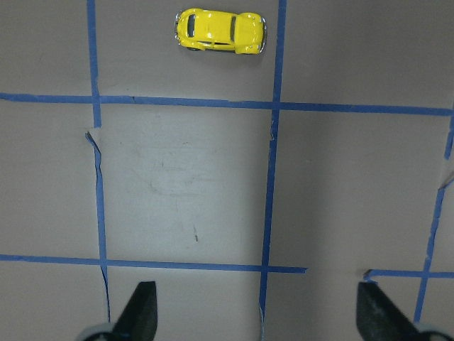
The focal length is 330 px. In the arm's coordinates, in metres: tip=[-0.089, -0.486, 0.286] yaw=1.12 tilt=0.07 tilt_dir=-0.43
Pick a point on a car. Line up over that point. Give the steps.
Car: at (202, 30)
Spot straight below the gripper: (238, 172)
Offset right in the image ≈ -0.042 m
Offset up in the image ≈ 0.180 m
Image right, in the arm's axes = (cos(yaw), sin(yaw)) = (cos(1.12), sin(1.12)) = (0.436, 0.900)
Image up, in the arm's axes = (-sin(yaw), cos(yaw)) = (-0.900, 0.436)
Move = offset right × image right + offset up × image up = -0.042 × (0.436, 0.900) + 0.180 × (-0.900, 0.436) = (-0.180, 0.041) m
Goal = tip + move = (-0.089, -0.486) + (-0.180, 0.041) = (-0.269, -0.445) m
Distance to move = √((-0.180)² + 0.041²) = 0.185 m
Lined up already (within 0.02 m)? 0.185 ≥ 0.02, so no
